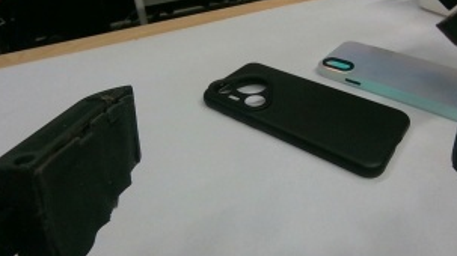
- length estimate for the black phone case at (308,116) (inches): 6.2
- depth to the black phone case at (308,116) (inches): 10.2
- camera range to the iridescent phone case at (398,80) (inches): 12.1
